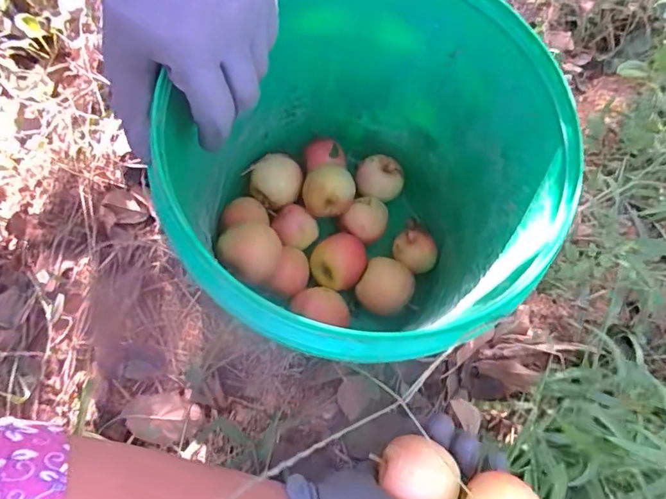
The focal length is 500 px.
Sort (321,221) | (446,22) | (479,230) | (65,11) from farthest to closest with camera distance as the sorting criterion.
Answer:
1. (65,11)
2. (321,221)
3. (479,230)
4. (446,22)

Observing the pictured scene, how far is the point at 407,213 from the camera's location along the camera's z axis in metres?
0.557

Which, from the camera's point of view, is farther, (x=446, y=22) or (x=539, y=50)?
(x=446, y=22)

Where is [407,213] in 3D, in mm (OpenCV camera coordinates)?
(83, -40, 556)

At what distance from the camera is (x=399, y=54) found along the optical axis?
0.403 metres

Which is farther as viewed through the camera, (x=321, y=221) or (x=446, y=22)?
(x=321, y=221)

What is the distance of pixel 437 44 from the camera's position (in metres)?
0.384

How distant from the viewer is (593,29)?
77.7 centimetres

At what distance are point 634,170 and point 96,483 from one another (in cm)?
66.9

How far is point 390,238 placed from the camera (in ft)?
1.768

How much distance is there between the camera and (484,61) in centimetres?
36.7

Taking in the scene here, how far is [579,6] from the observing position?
2.507ft

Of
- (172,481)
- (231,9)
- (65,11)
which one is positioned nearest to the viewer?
(231,9)

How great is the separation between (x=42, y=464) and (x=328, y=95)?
0.372 m

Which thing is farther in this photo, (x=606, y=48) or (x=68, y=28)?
(x=606, y=48)

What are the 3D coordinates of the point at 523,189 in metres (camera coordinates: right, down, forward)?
(0.139, -0.044, 0.361)

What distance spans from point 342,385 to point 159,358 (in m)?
0.183

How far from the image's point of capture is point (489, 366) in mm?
510

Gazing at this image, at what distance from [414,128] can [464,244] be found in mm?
121

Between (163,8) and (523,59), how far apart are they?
23.2 cm

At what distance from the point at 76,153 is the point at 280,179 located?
24.9 centimetres

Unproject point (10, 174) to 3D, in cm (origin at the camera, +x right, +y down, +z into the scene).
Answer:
(-36.8, -8.6, 56.6)

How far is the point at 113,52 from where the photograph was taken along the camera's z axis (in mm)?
277
